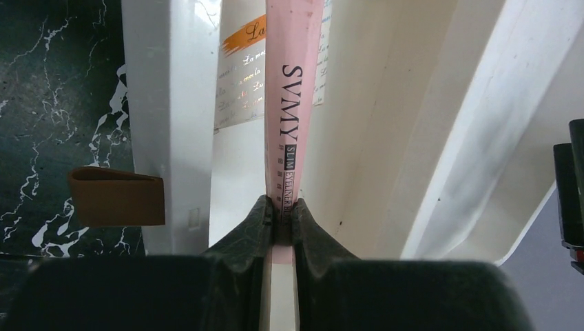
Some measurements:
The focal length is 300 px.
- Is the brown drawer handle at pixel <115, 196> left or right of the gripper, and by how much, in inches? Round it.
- Left by 2 inches
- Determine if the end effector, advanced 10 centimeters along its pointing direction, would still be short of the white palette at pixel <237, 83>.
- No
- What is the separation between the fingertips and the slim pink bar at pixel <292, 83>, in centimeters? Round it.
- 7 centimeters
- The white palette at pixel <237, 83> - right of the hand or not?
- No
